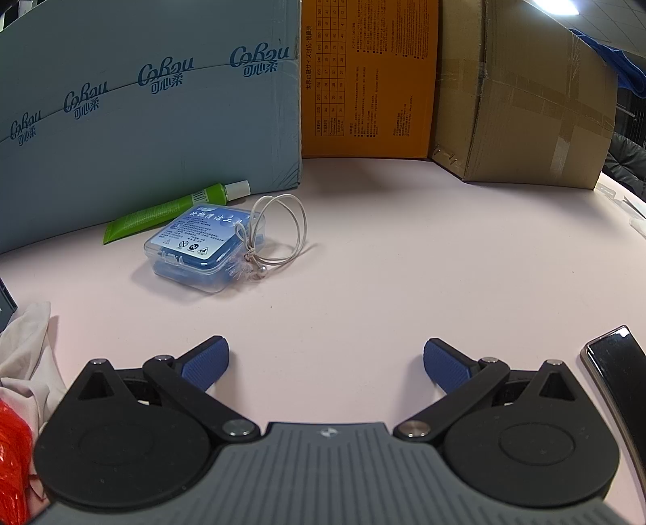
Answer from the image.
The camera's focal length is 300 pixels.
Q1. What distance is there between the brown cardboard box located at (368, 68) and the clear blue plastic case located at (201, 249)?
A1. 0.331m

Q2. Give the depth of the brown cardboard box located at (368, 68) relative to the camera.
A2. 0.338m

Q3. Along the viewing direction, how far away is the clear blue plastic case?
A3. 0.184m

